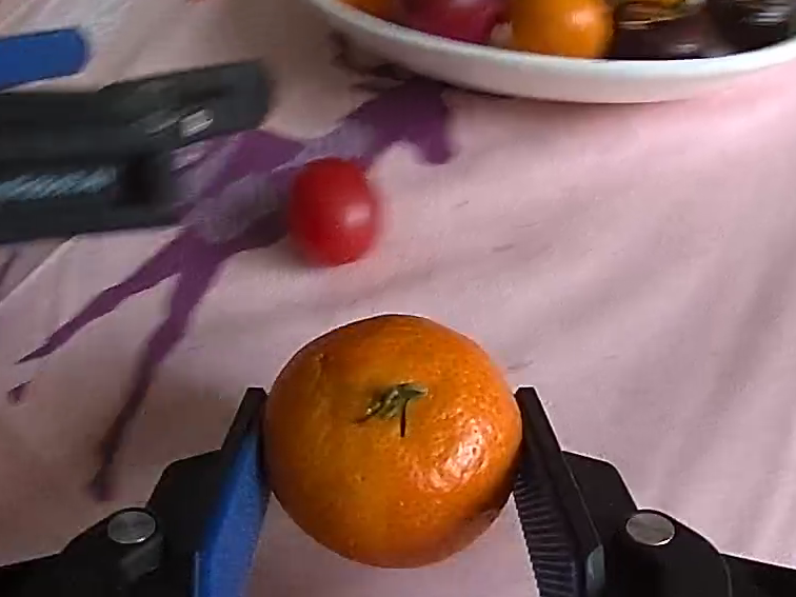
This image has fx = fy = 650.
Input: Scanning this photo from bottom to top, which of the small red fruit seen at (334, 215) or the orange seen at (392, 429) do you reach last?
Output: The small red fruit.
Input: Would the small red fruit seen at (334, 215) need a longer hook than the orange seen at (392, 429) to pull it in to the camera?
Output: Yes.
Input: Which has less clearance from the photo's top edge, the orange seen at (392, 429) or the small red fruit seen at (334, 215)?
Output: The small red fruit.
